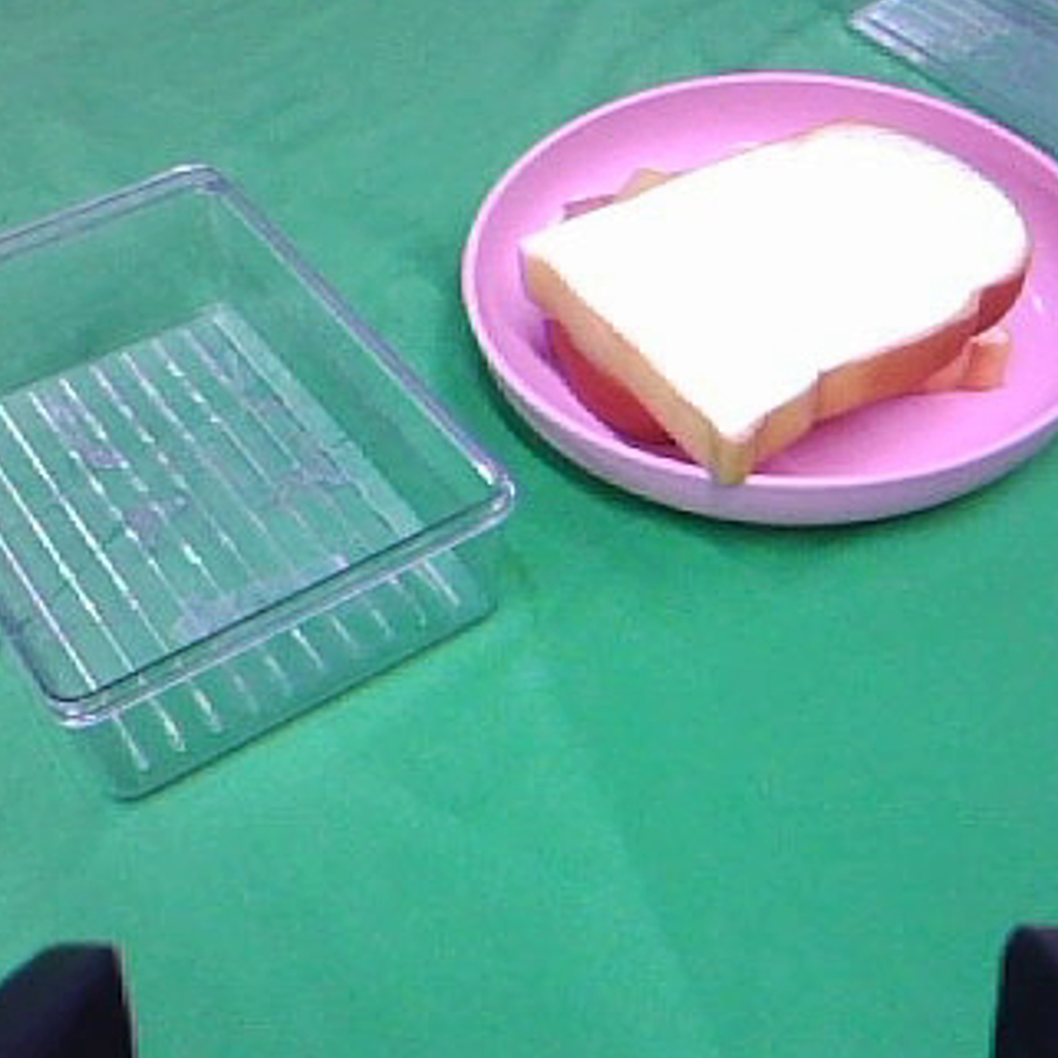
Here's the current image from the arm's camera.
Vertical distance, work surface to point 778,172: 42mm
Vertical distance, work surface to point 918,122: 29mm
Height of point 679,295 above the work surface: 45mm
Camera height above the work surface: 359mm
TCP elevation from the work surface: 246mm
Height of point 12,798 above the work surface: 0mm
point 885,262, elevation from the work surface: 40mm
